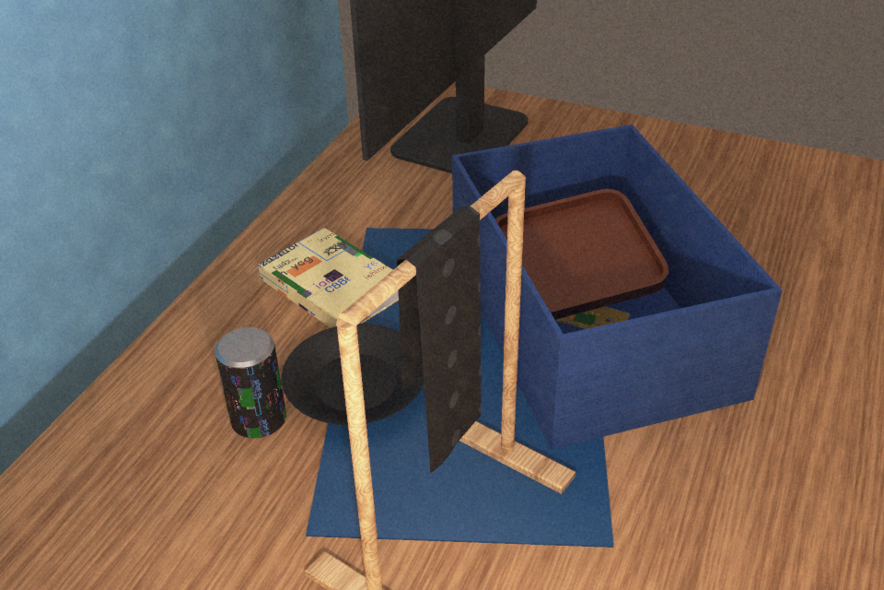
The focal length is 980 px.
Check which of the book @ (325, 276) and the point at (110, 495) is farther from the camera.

the book @ (325, 276)

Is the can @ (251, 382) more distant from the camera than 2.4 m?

no

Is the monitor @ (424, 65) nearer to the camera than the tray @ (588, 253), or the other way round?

the tray

